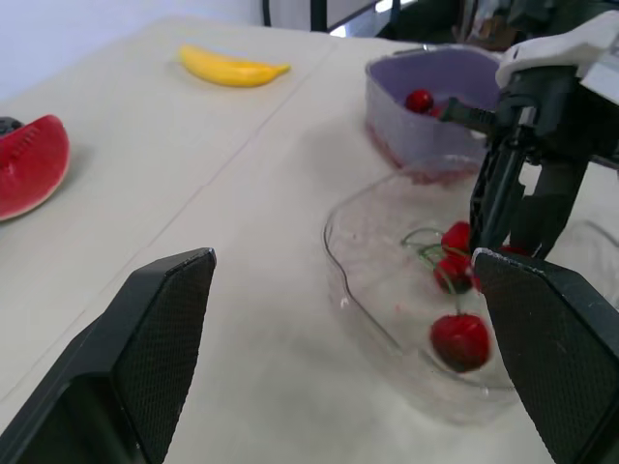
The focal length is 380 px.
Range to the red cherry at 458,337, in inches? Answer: roughly 9.7 inches
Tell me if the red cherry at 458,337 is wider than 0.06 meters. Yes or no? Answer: no
